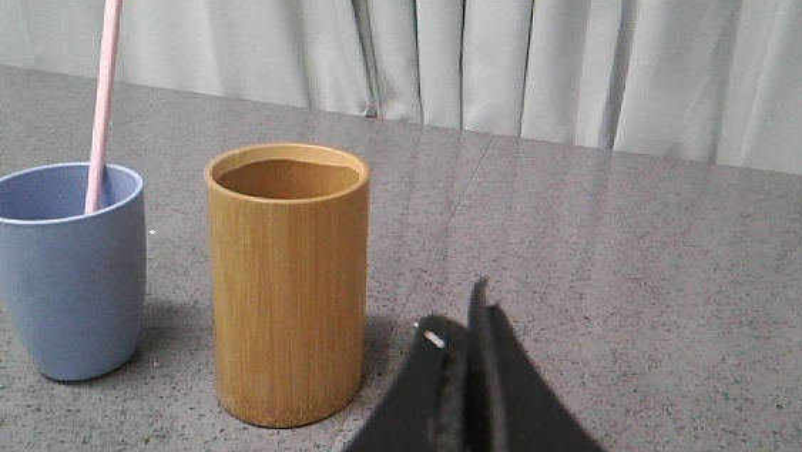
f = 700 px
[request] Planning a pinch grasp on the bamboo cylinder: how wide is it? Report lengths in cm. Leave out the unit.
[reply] 7.6
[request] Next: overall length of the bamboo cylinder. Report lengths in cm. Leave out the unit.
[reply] 15.1
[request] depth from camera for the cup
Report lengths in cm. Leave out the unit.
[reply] 35.5
